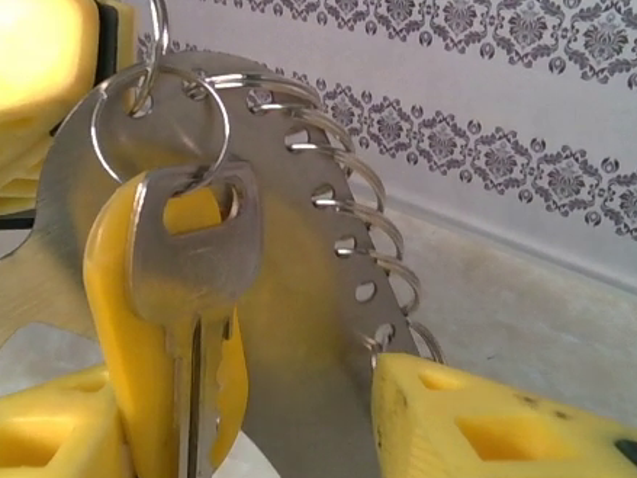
1. Which of the yellow tag at (140, 366) or the silver key at (189, 279) survives longer if the picture is cropped downward from its top?
the yellow tag
2. Because of the yellow tag at (140, 366), which side of the frame is the risky lane, left or right?
left
